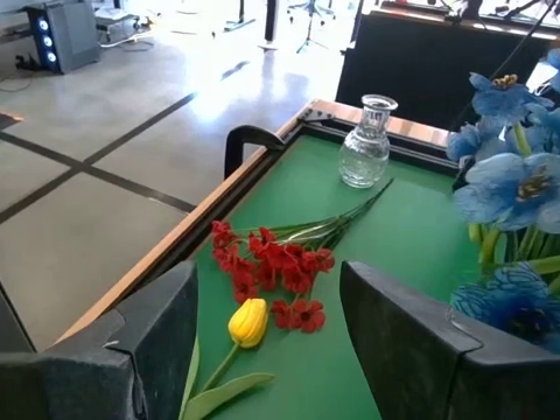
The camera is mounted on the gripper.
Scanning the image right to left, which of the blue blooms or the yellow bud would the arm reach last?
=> The yellow bud.
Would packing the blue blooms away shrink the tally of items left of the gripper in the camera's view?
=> No.
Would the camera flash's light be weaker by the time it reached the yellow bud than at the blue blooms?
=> Yes.
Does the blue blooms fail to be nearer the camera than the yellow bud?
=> No.
